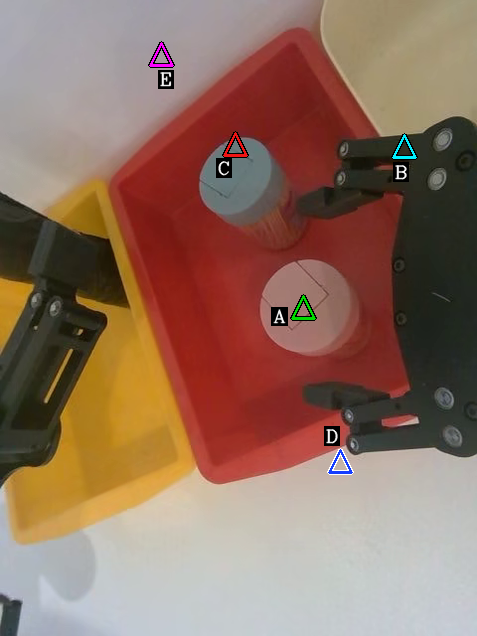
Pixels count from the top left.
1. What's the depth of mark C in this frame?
About 23.5 cm from the camera.
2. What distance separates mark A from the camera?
It's about 20.2 cm away.
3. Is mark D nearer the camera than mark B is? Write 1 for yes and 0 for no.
0
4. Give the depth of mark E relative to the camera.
The depth is 25.9 cm.
